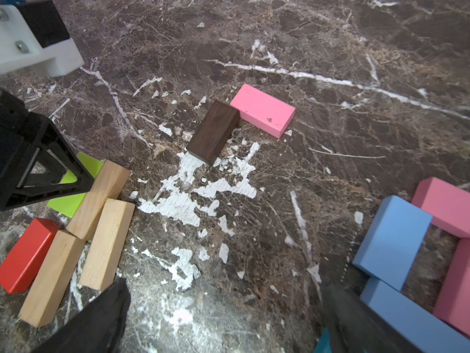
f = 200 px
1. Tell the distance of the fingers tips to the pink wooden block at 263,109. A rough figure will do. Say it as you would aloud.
Sixteen centimetres
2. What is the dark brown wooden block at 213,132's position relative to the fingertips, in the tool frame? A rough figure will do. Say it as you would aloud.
Left by one centimetre; up by four centimetres; forward by thirteen centimetres
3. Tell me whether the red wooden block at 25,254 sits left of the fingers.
Yes
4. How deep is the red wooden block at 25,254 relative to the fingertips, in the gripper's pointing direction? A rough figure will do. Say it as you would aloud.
Eight centimetres
